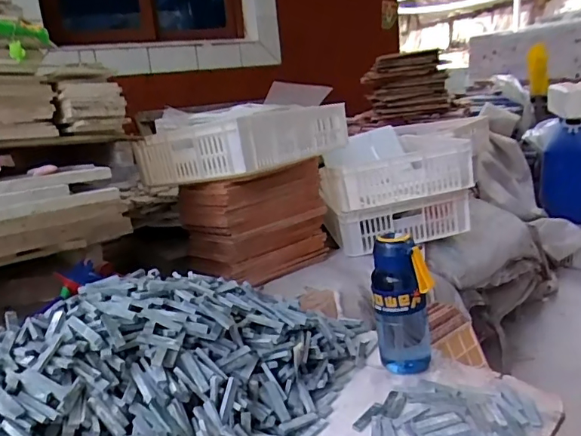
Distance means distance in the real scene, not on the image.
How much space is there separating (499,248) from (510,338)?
0.289m

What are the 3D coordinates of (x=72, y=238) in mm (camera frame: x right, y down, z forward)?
(-465, 44, 1047)

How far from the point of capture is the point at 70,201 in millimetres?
860

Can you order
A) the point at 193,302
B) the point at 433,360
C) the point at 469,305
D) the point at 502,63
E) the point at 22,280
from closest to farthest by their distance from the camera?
the point at 193,302, the point at 433,360, the point at 22,280, the point at 469,305, the point at 502,63

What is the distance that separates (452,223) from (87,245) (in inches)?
41.11

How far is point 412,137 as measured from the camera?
191.3 centimetres

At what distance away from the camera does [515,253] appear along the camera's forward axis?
1.645 metres

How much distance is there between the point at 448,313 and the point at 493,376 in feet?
1.757

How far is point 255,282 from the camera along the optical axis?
1.322 meters

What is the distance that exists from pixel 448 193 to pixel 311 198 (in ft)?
1.337

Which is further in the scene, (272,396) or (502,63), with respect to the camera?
(502,63)

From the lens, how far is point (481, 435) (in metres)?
0.625

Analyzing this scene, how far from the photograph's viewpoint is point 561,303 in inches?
70.18

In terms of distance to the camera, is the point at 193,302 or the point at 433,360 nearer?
the point at 193,302

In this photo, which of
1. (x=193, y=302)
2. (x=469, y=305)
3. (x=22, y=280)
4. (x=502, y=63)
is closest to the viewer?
(x=193, y=302)

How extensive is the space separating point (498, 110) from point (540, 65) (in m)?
0.316

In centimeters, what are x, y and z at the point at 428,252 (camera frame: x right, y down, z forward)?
(42.5, 10.6, 151.0)

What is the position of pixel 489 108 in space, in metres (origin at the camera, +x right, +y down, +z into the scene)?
(1.013, -0.560, 2.496)

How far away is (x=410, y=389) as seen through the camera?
733 mm

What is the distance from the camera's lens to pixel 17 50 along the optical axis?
84.1 cm

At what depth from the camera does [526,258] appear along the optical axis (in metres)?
1.705

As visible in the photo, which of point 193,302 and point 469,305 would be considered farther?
point 469,305

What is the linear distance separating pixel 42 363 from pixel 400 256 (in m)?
0.510
